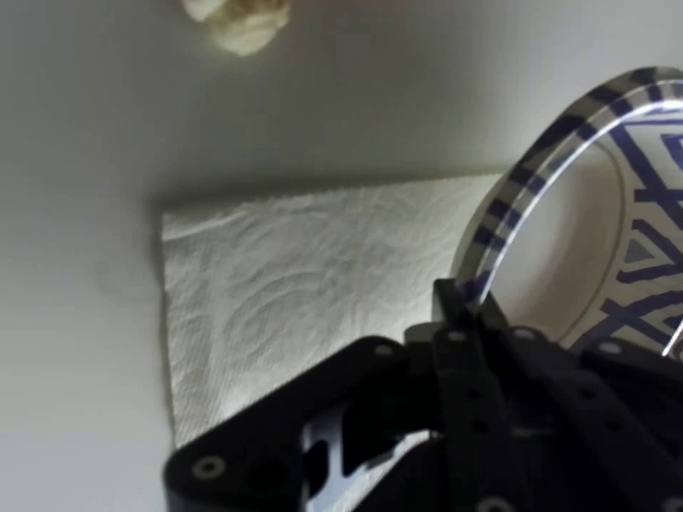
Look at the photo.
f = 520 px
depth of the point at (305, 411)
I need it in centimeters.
9.8 centimeters, roughly.
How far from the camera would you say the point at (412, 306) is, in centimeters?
The depth is 20.9 centimeters.
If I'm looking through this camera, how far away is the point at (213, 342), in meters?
It's roughly 0.163 meters from the lens.
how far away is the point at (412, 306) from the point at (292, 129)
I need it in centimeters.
It comes to 9.2 centimeters.
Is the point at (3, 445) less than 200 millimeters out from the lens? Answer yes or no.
Yes
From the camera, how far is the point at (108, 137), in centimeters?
About 12.6 centimeters.
